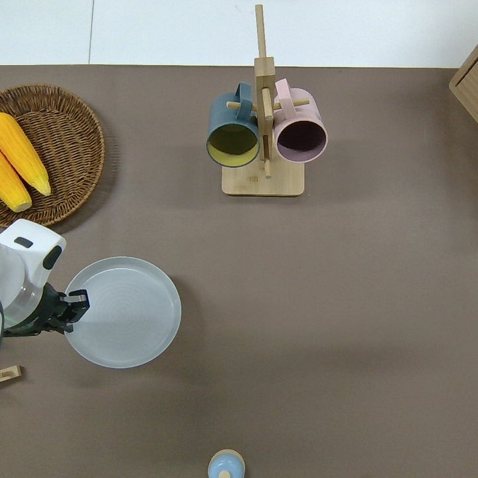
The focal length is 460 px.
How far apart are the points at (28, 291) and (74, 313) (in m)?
0.151
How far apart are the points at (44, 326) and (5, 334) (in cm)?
4.8
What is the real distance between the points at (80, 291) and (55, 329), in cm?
8.6
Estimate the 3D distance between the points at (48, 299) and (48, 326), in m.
0.097
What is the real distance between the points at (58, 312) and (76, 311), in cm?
2.8
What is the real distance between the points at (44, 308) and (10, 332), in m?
0.104
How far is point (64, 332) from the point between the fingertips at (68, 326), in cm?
1.7
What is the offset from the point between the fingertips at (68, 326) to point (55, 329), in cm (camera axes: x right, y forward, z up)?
-0.1, -3.8, 0.2
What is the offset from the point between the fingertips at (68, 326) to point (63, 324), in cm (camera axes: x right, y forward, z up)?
1.4, -4.5, 1.0
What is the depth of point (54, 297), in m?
0.588
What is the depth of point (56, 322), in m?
0.639
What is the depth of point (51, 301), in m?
0.581
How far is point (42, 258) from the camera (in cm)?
53.3
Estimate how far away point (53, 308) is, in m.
0.588
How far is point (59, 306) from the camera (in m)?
0.609
